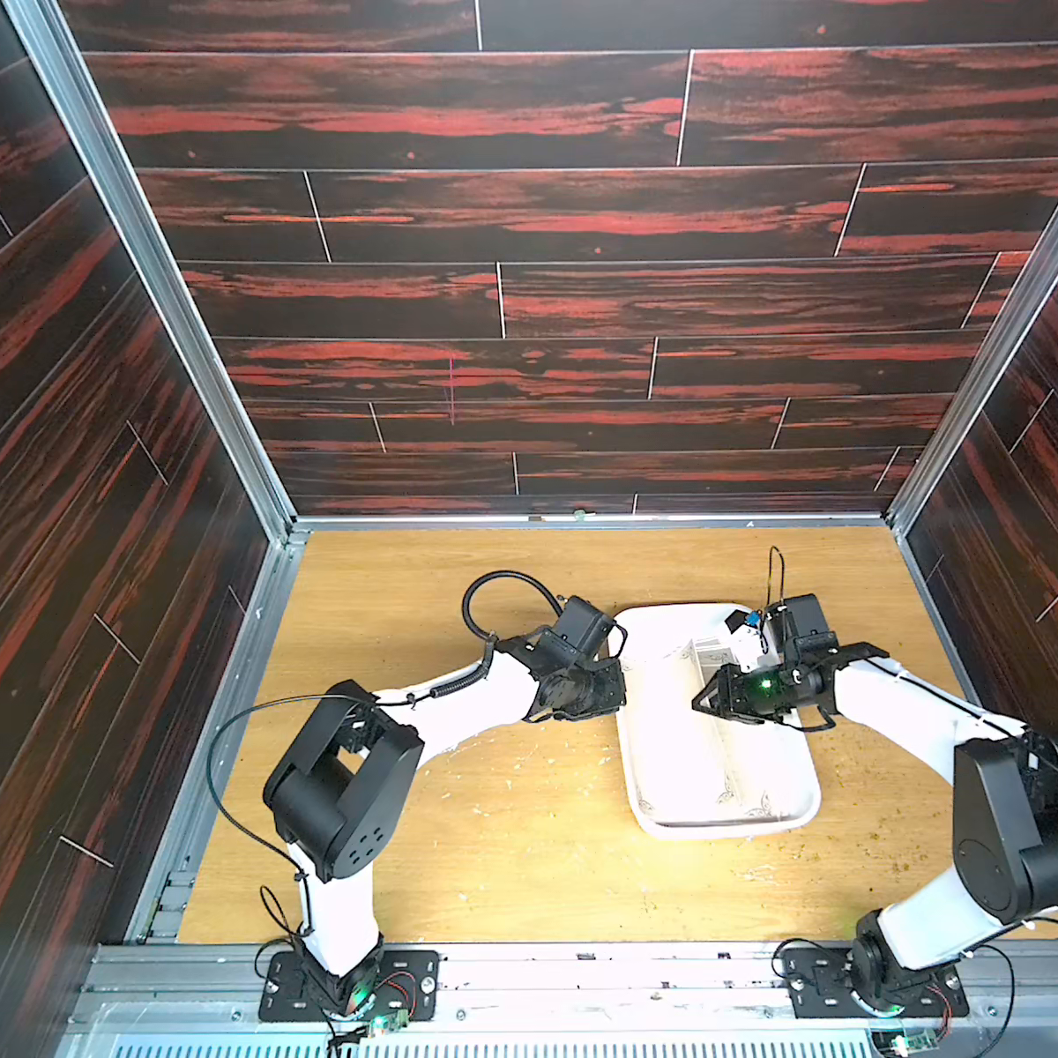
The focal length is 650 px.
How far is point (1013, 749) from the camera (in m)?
0.49
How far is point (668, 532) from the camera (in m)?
1.22
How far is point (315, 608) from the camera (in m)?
1.11
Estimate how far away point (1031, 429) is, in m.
0.92
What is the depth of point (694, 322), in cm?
93.4
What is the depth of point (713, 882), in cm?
83.2
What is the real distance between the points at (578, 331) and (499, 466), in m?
0.30
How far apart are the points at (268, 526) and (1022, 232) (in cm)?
127.5
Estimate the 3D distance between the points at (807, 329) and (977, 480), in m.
0.38
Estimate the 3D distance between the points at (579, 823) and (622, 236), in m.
0.78
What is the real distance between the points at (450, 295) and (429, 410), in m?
0.20
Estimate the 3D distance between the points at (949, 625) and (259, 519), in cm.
125.8
